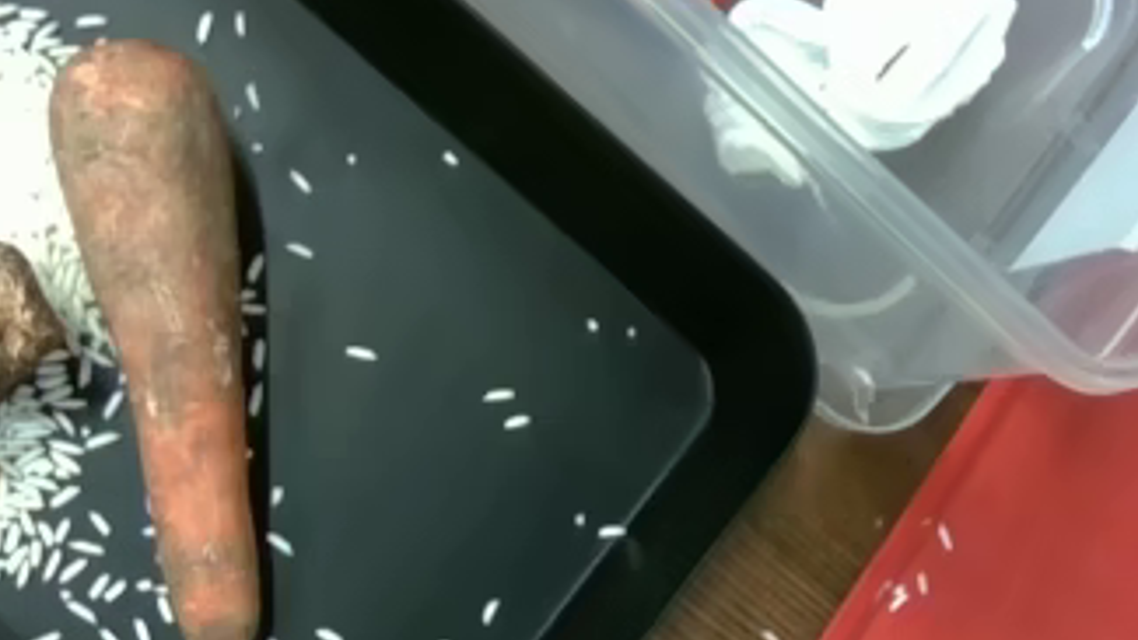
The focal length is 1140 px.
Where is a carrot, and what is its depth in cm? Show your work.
Location: (138, 134)
Edges: (115, 45), (259, 622)
Apparent span = √((259 − 115)² + (622 − 45)²) = 595 px
True span ≈ 11.9 cm
Depth = focal length × true span ÷ apparent span = 1140 × 11.9 ÷ 595 = 22.8 cm
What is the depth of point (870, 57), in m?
0.277
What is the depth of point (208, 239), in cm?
22.8
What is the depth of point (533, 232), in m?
0.274
